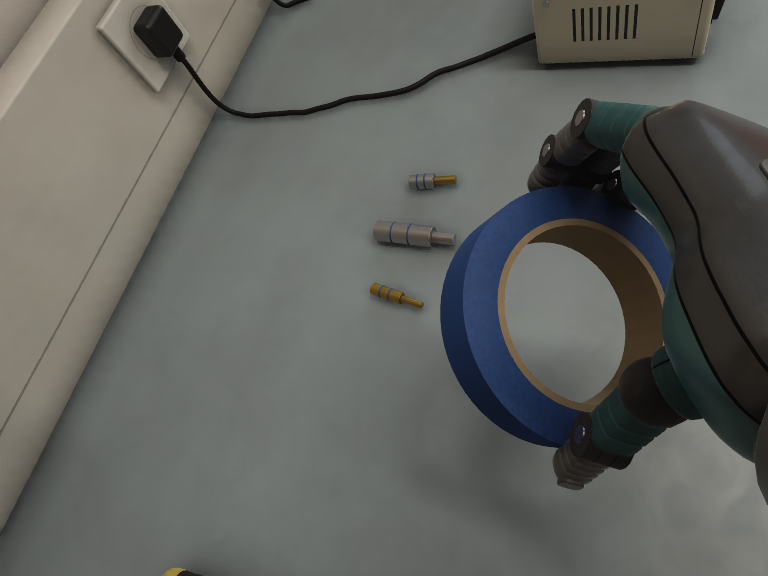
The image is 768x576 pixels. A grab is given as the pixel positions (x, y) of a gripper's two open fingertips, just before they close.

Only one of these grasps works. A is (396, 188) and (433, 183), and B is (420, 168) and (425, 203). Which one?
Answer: B

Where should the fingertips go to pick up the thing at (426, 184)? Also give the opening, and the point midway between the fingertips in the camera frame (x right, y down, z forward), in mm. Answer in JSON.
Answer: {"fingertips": [[431, 199], [436, 169]], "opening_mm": 34, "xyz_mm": [47, -97, 510]}

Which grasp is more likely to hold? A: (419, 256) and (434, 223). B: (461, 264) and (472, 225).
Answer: A

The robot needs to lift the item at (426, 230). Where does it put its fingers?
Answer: [[409, 257], [422, 219]]

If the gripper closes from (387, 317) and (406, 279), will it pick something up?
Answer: Yes

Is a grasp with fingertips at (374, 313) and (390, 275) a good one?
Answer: Yes

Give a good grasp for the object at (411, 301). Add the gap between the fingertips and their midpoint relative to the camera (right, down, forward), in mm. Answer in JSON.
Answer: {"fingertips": [[390, 315], [406, 282]], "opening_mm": 33, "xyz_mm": [12, 9, 470]}

